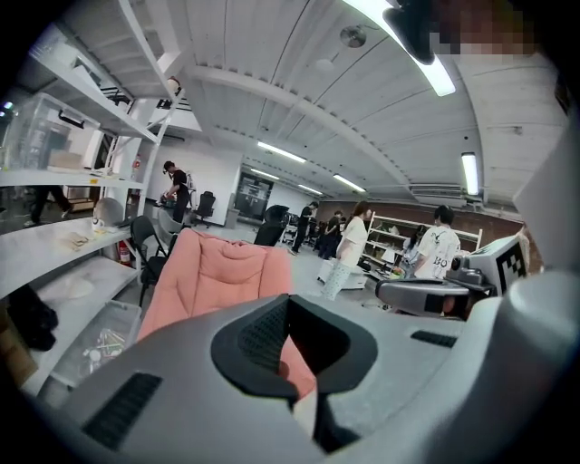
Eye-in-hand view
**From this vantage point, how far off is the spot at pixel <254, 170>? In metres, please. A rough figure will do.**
4.95 m.

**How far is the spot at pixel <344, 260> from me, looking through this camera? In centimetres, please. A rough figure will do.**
166 cm.

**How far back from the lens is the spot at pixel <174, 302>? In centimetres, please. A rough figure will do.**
44 cm.

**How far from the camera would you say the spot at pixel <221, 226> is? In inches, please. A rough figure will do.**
185 in.

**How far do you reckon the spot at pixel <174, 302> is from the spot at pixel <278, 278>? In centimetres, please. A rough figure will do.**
52 cm.

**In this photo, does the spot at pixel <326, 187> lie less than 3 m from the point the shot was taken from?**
No.

